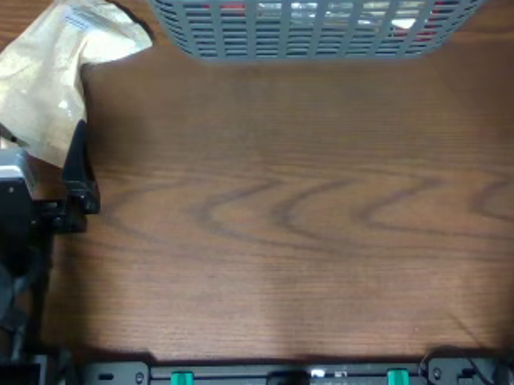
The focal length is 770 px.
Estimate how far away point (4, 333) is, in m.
0.597
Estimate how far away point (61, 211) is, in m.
0.676
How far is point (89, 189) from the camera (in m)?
0.703
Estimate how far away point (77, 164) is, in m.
0.700
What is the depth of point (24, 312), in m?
0.618
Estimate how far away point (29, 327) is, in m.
0.648
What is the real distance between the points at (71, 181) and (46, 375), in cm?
16.4
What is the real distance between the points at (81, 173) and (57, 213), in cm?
4.1
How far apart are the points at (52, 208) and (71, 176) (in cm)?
3.2
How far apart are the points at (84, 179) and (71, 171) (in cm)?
1.6
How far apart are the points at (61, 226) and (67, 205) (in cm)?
4.8
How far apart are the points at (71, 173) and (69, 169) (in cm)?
0.5
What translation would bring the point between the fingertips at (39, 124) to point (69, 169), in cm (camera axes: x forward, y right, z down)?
-5.3, 4.3, 3.9
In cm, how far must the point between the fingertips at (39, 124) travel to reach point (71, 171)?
8.2
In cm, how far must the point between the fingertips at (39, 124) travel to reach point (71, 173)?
8.3
